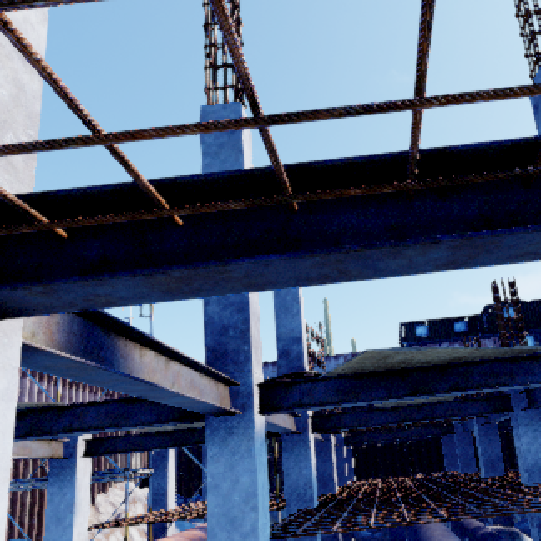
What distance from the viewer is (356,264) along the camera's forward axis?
6.54 ft

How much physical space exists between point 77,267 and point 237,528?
498cm

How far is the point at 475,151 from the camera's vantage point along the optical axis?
6.34 feet

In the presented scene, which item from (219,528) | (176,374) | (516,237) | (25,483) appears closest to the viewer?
(516,237)

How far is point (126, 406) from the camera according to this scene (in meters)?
7.27

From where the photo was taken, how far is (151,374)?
15.0 ft

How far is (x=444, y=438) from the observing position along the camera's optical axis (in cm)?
2412

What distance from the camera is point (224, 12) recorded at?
1232 millimetres

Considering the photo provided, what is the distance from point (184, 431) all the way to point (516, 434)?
7227 millimetres

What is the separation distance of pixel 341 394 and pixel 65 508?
792 cm

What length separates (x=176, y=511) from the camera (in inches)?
575

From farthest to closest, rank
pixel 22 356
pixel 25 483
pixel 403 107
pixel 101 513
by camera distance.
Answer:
pixel 101 513
pixel 25 483
pixel 22 356
pixel 403 107

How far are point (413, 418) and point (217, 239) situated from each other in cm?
1008

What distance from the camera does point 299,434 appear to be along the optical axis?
36.8 ft

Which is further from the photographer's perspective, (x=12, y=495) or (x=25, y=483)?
(x=12, y=495)

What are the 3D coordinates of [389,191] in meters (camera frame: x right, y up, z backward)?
(0.44, 0.28, -1.89)

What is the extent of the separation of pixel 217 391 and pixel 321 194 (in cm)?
475

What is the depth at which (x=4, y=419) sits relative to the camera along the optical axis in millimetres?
2375

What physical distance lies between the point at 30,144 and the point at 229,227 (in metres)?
0.75

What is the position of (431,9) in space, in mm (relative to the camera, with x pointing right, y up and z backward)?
(372, 588, -1200)

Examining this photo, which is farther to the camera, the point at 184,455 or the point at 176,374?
the point at 184,455

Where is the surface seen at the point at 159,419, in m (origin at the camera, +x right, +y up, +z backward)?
(-1.36, -1.95, -7.12)

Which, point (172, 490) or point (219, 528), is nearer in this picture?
point (219, 528)
